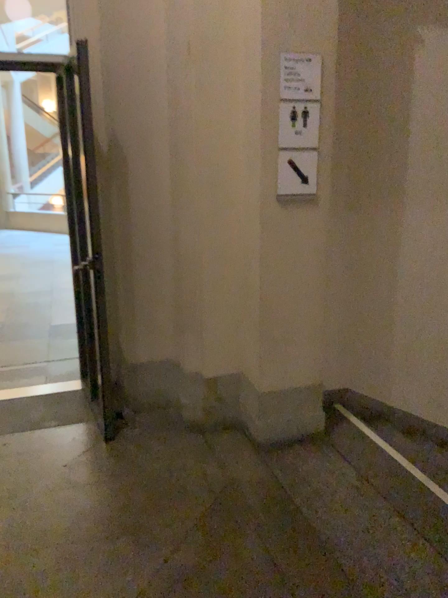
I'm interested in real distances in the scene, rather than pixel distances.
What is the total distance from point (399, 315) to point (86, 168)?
2186mm

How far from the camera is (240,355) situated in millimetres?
2908

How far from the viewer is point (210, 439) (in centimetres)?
289

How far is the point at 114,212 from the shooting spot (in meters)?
2.89

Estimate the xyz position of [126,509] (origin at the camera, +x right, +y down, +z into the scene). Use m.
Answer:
(-0.45, 0.97, 2.30)

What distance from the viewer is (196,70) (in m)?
2.54

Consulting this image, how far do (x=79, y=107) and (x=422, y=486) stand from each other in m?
2.49

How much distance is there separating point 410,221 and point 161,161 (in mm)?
1614

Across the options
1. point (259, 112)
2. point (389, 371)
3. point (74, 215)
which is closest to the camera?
point (259, 112)

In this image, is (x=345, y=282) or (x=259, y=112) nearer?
(x=259, y=112)

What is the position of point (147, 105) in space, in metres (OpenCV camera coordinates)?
(-0.44, -1.07, 2.80)

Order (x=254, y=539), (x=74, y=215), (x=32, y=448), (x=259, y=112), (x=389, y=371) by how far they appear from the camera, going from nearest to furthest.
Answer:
(x=254, y=539) < (x=259, y=112) < (x=74, y=215) < (x=32, y=448) < (x=389, y=371)

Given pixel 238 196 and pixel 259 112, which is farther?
pixel 238 196

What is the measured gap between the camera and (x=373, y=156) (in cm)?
301

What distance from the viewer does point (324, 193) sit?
2.89 metres

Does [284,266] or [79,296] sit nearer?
[284,266]

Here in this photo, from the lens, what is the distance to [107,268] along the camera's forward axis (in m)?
2.97

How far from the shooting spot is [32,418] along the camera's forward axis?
3145 mm

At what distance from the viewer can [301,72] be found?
93.3 inches

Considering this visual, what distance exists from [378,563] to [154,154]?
2.31 metres

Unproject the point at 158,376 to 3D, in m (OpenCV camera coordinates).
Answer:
(-0.42, 0.51, 3.21)

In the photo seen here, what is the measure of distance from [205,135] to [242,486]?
1789mm

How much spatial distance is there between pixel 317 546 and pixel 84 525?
1.01 metres
